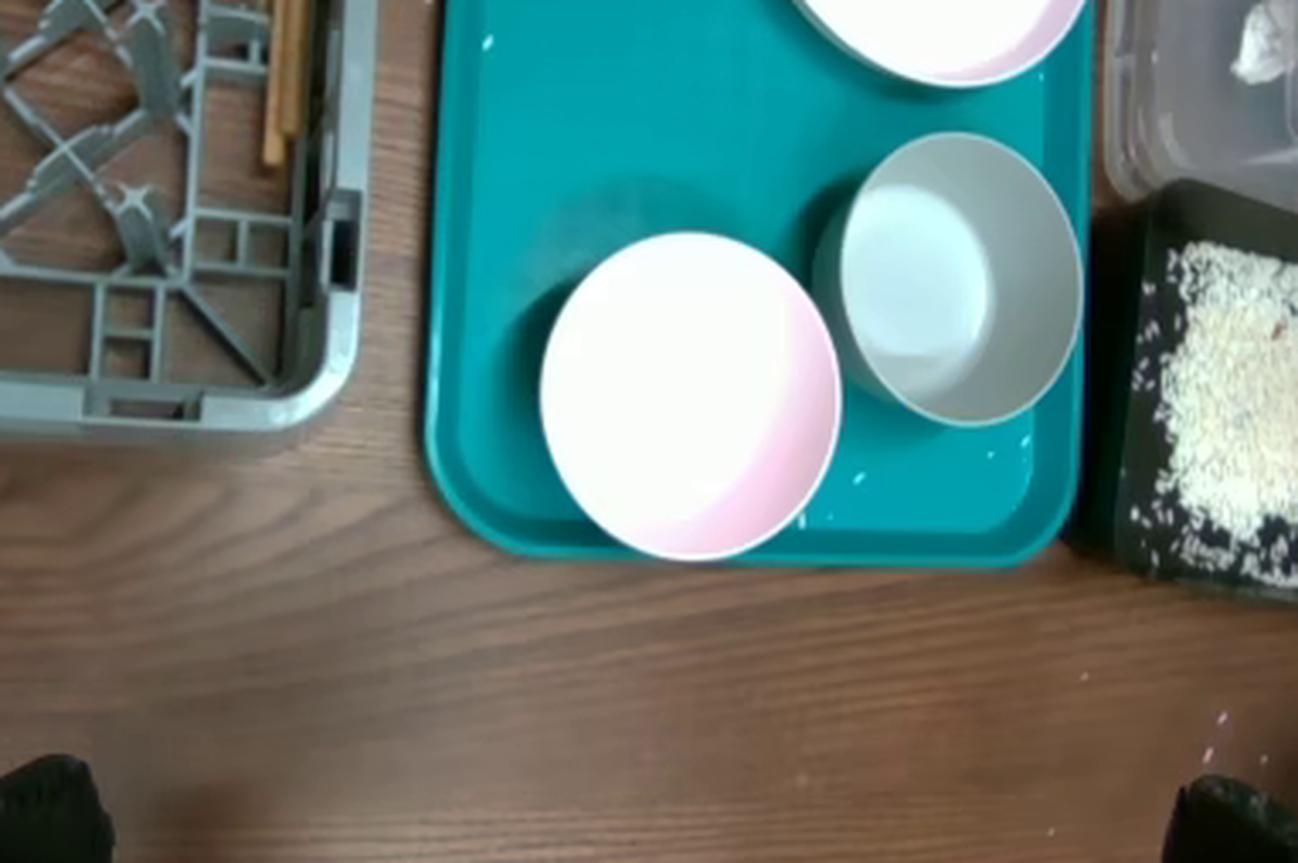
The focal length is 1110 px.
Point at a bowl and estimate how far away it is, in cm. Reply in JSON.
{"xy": [691, 368], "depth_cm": 43.2}
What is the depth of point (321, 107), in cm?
36.4
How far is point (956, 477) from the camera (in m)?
0.50
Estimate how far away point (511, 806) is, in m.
0.43
